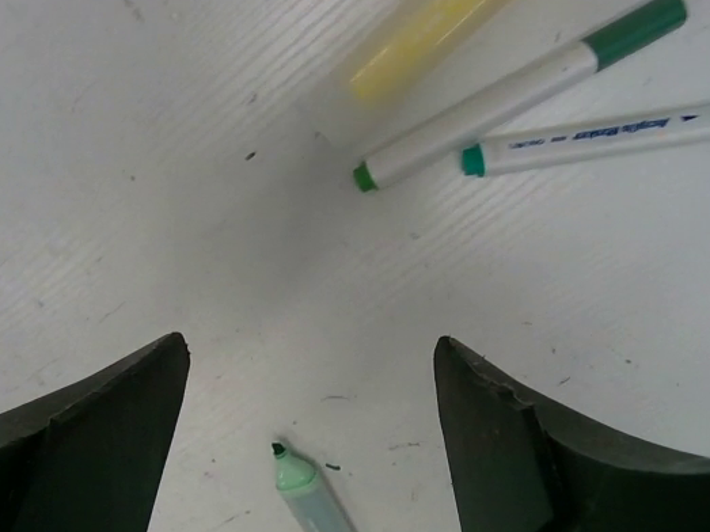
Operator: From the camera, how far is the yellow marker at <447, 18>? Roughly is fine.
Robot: Approximately 181 mm
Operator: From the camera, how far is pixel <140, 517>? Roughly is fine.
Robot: Approximately 115 mm
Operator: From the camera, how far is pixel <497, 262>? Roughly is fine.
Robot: Approximately 228 mm
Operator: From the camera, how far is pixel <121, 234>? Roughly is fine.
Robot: Approximately 230 mm
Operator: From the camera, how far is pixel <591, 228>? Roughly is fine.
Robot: Approximately 221 mm
